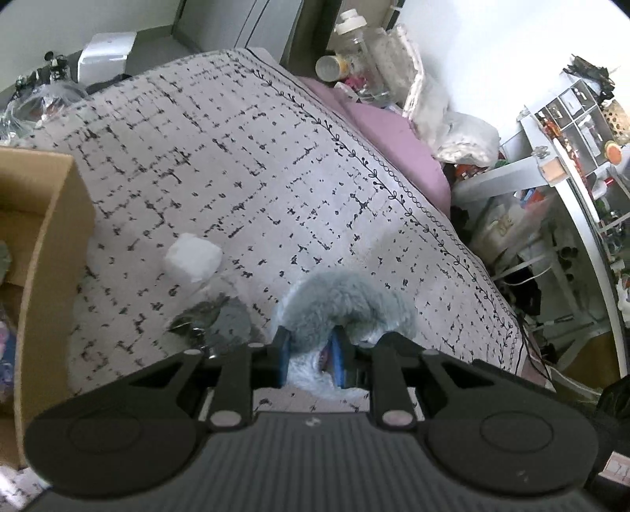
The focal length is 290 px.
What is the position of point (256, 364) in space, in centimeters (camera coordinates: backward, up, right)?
(-9.5, -3.5, -1.9)

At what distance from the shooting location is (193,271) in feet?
0.741

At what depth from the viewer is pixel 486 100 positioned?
639mm

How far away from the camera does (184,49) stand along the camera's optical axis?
3.336 ft

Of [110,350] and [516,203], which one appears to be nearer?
[110,350]

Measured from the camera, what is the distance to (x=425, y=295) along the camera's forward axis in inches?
14.11

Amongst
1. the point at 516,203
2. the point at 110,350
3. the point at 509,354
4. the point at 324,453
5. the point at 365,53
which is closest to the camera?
the point at 324,453

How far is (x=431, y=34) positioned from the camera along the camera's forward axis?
604 mm

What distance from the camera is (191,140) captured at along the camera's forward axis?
29.1 cm

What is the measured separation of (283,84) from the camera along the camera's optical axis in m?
0.397

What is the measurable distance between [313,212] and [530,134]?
19.58 inches

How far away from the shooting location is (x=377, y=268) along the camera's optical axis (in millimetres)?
347

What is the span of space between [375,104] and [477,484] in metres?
0.629

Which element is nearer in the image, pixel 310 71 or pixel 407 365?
pixel 407 365

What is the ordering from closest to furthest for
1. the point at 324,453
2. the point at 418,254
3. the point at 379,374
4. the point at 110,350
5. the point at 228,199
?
the point at 324,453 < the point at 379,374 < the point at 110,350 < the point at 228,199 < the point at 418,254

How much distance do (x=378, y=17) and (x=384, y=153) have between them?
519mm

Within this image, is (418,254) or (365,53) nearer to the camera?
(418,254)

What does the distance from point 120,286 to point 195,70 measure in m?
0.321

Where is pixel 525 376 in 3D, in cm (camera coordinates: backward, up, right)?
(-42.7, -22.0, 41.3)

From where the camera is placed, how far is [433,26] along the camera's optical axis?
0.584 m

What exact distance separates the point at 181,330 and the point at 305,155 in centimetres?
25.6

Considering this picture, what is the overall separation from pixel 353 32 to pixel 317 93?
17.7 cm

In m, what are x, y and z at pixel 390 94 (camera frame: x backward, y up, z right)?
(-0.537, 0.360, 0.167)
